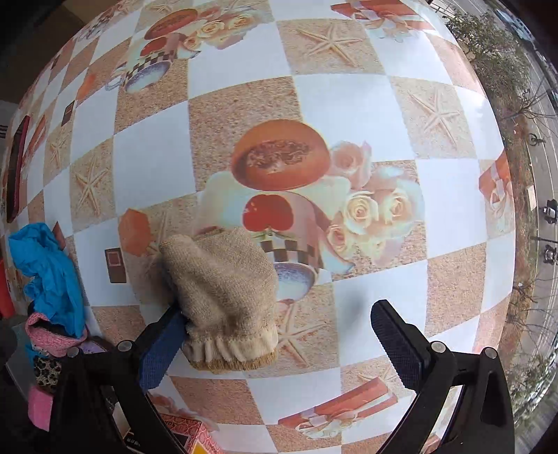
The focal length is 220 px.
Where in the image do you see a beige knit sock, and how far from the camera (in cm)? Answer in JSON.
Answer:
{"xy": [223, 289], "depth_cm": 9.5}

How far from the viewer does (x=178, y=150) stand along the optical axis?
111 mm

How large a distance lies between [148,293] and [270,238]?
0.092m

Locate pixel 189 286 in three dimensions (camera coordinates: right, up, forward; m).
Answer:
(-0.044, -0.023, 0.095)

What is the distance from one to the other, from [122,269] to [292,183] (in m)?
0.129

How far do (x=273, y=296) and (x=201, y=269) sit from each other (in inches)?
1.56

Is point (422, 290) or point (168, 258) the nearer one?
point (168, 258)

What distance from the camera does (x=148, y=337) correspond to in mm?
71

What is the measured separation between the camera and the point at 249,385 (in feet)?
0.423

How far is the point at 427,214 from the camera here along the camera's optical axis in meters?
0.112

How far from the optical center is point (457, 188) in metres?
0.109

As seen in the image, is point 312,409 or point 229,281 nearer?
point 229,281

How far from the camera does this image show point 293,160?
4.37 inches

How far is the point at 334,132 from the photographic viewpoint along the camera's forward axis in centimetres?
10.8

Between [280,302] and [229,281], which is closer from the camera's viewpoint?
[229,281]

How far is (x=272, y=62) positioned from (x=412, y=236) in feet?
0.461

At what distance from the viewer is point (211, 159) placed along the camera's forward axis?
11.2 cm

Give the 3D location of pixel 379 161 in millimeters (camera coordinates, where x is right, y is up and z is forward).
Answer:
(57, 44, 110)
